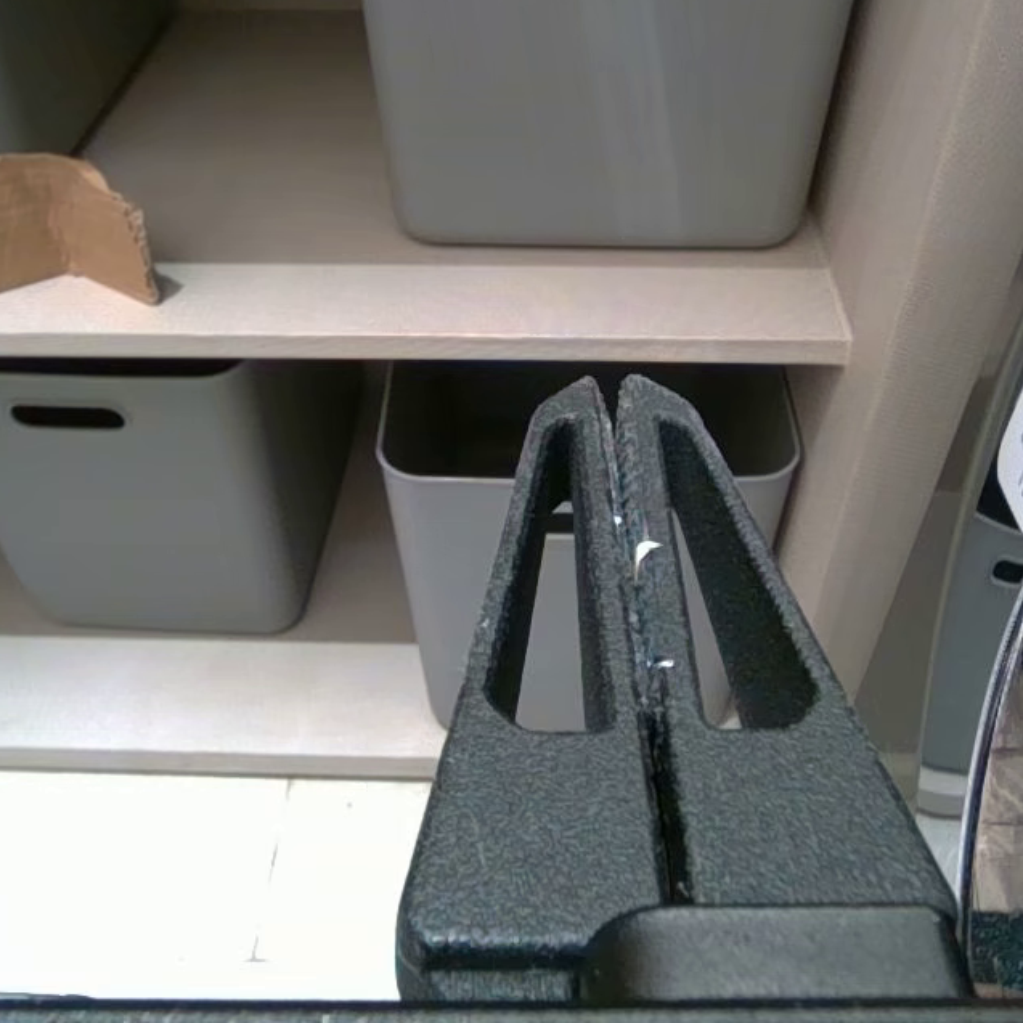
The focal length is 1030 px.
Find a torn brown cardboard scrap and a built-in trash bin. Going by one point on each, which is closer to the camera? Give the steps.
Torn brown cardboard scrap: at (40, 222), depth: about 54.4 cm
Built-in trash bin: at (146, 471), depth: about 72.7 cm
Compare the depths: 54.4 < 72.7
Closer to the camera: torn brown cardboard scrap
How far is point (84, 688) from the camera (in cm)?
83.5
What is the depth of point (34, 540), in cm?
78.4
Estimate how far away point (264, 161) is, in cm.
64.9
